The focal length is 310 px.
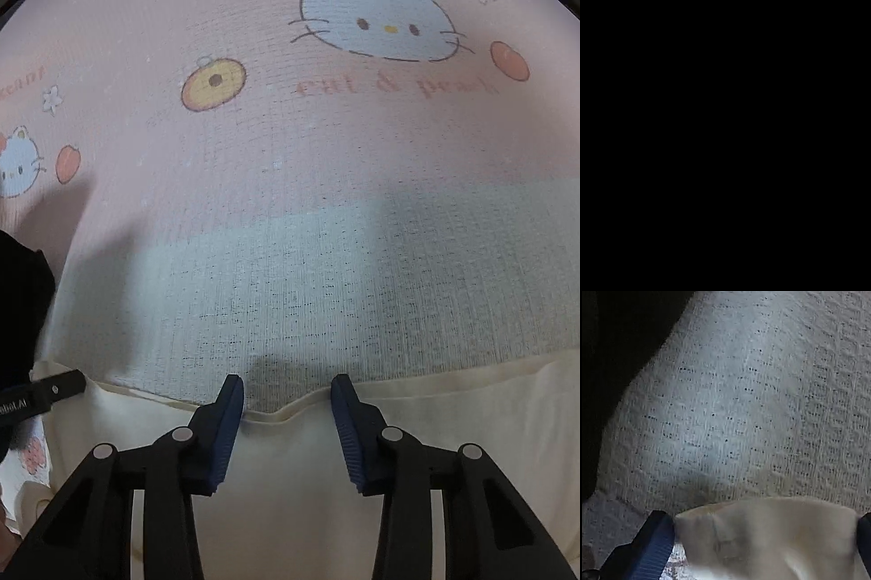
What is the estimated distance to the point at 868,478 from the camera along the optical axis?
13.1cm

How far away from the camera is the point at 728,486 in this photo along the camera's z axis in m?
0.14

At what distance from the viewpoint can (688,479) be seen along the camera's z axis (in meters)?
0.14

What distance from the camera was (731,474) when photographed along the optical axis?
14.1 centimetres

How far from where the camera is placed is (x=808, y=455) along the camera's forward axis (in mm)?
137

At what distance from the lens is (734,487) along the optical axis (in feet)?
0.46

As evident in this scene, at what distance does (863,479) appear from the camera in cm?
13.1

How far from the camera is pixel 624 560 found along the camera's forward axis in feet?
0.28
